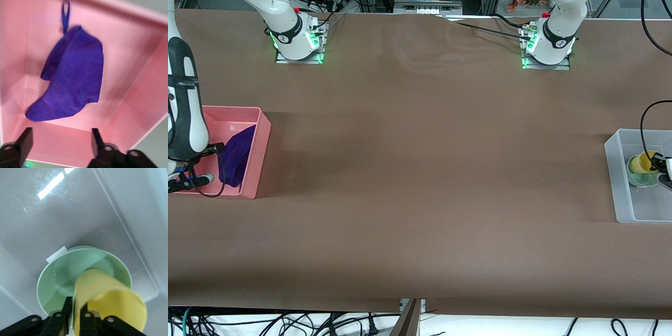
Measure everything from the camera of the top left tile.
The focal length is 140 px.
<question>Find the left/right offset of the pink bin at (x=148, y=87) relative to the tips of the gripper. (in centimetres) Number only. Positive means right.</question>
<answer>14.5</answer>
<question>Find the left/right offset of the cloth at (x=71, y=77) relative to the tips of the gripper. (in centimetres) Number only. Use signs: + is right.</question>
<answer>1.0</answer>
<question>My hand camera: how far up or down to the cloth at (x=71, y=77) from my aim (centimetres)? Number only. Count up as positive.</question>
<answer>6.3</answer>
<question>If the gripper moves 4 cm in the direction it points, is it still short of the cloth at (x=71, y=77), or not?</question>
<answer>yes</answer>
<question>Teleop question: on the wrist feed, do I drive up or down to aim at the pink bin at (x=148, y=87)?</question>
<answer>up</answer>
